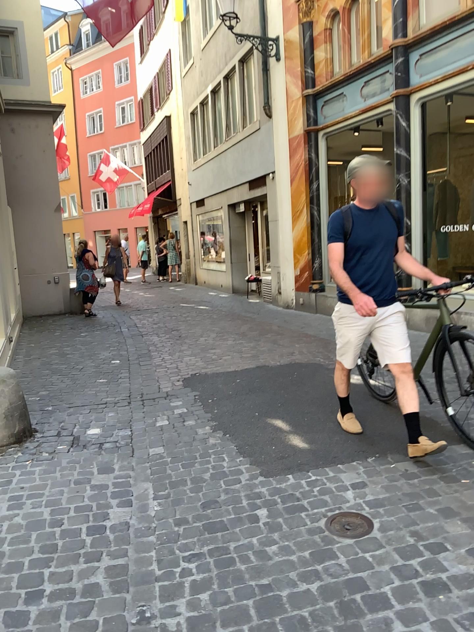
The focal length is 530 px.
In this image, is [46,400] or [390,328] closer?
[390,328]

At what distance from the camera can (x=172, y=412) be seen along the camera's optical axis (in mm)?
4027

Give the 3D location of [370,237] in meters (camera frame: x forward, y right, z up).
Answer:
(3.04, 0.76, 0.45)

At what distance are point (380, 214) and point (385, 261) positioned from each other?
28 cm

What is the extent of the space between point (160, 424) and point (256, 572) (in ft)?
6.00

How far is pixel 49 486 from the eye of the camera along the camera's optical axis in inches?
112

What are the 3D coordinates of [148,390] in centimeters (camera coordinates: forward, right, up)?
(470, -80, -68)

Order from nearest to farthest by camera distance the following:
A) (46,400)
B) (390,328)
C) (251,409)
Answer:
(390,328)
(251,409)
(46,400)

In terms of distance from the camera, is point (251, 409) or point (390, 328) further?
point (251, 409)

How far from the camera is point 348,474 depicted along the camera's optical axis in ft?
9.12

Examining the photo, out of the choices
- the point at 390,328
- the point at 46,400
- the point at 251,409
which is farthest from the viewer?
the point at 46,400

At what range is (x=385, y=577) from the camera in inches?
76.9

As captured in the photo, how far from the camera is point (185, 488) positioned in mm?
2752

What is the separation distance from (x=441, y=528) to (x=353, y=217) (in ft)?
5.49

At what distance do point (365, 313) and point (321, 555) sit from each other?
3.99 ft

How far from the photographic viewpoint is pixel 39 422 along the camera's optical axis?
387 cm

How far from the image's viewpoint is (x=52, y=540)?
7.68ft

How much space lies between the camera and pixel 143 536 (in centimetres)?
236

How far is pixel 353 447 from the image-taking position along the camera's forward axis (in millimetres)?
3115

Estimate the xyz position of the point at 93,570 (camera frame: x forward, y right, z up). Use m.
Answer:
(2.14, -0.59, -1.04)

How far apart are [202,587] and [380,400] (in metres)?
2.29

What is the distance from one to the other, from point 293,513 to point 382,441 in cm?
95
